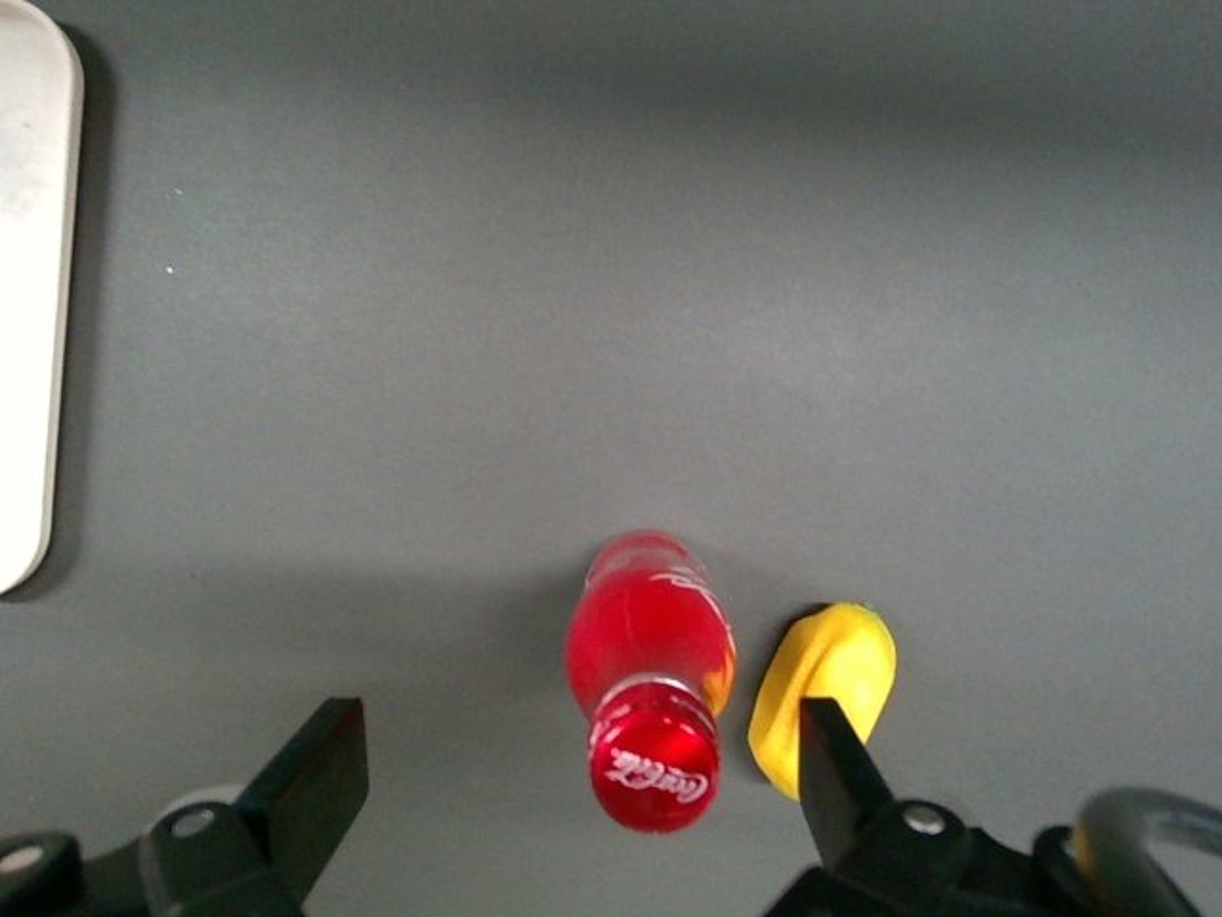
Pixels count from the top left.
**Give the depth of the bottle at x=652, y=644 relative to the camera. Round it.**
Around 19 cm

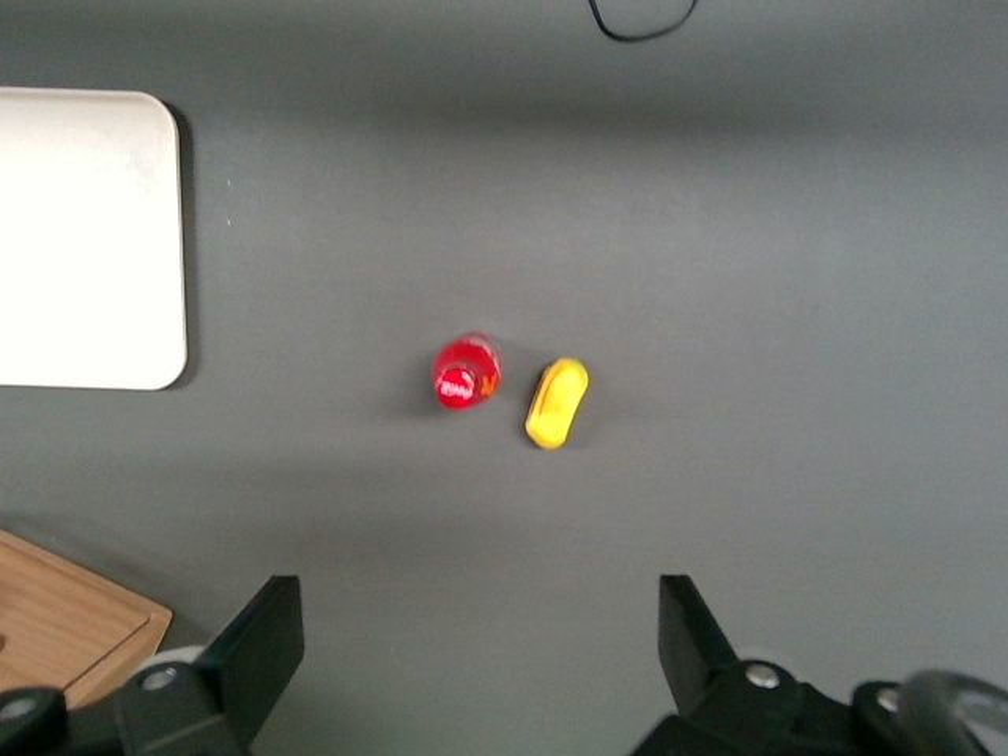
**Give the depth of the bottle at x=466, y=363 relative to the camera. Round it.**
Around 42 cm

